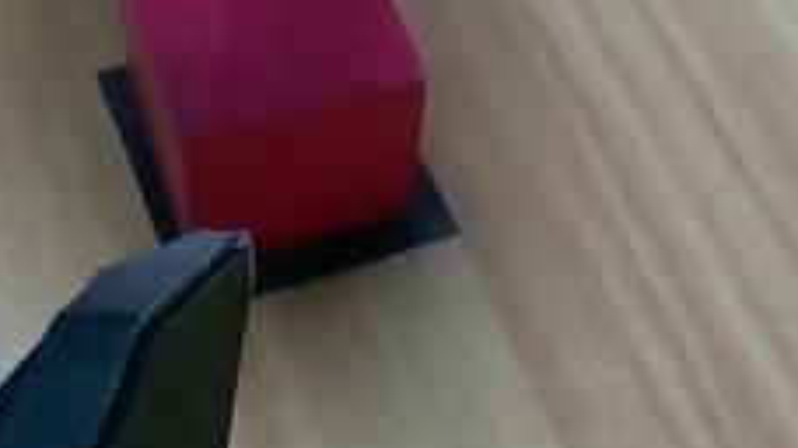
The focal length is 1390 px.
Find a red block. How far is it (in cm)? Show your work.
Position in the image: (271, 47)
Opposite edges: (145, 114), (409, 45)
Span in pixels = sqrt((409 - 145)**2 + (114 - 45)**2) = 273 px
Physical span ~ 4.2 cm
Depth = focal length * physical span / span in pixels = 1390 * 4.2 / 273 = 21.4 cm
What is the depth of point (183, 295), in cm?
10.6
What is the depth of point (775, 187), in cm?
26.1
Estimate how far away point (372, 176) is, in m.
0.231
